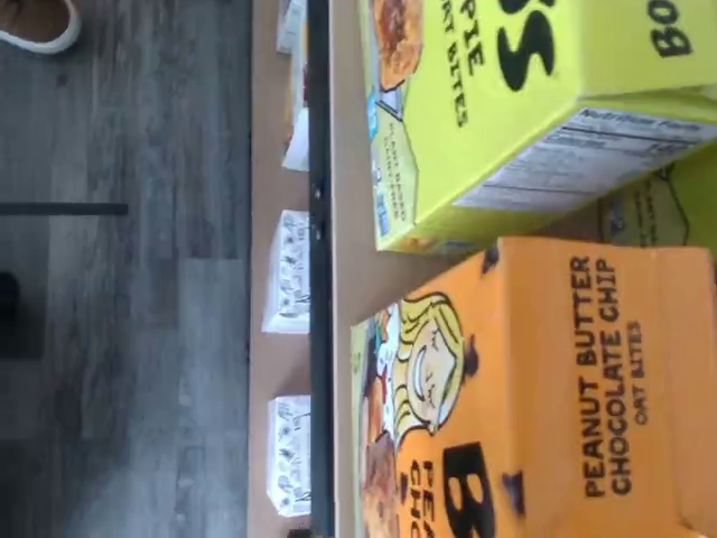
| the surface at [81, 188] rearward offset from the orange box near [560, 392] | 33.8 inches |
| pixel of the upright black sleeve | no upright black sleeve in this image |
